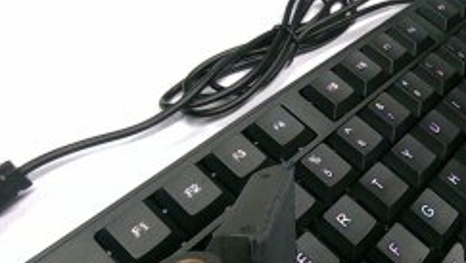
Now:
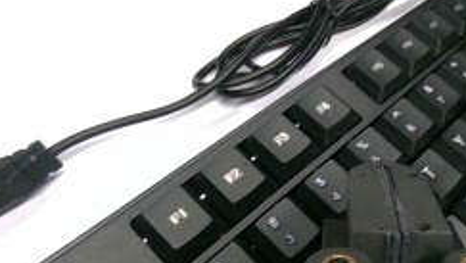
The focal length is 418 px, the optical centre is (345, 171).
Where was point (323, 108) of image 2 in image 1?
[279, 126]
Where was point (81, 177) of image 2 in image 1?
[51, 195]
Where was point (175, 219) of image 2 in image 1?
[136, 232]
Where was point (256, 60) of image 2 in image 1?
[220, 81]
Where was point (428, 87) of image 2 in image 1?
[380, 104]
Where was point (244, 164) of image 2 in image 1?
[203, 179]
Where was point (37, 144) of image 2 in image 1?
[7, 164]
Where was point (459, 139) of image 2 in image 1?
[407, 152]
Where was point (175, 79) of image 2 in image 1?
[143, 101]
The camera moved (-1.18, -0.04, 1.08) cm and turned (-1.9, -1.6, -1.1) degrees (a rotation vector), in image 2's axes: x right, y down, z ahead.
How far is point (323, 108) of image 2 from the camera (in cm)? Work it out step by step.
In image 1: (279, 126)
Lens distortion: small
Without the rotation = (279, 126) rotated by (1.9, 1.6, 1.1) degrees = (292, 111)
Shift in x = 292 - 323 = -31 px
Pixels from centre = 292 - 345 = -53 px
Depth = (focal length * move right - pixels from centre * move ahead) / shift = (418 * (-1.18) - (-53) * 1.08) / (-31) = (-493.24 - (-57.24)) / (-31) = -436 / (-31) = 14.1 cm
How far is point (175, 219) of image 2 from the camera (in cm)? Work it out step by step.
In image 1: (136, 232)
Lens distortion: small
Without the rotation = (136, 232) rotated by (1.9, 1.6, 1.1) degrees = (150, 213)
Shift in x = 150 - 175 = -25 px
Pixels from centre = 150 - 345 = -195 px
Depth = (focal length * move right - pixels from centre * move ahead) / shift = (418 * (-1.18) - (-195) * 1.08) / (-25) = (-493.24 - (-210.6)) / (-25) = -282.64 / (-25) = 11.3 cm
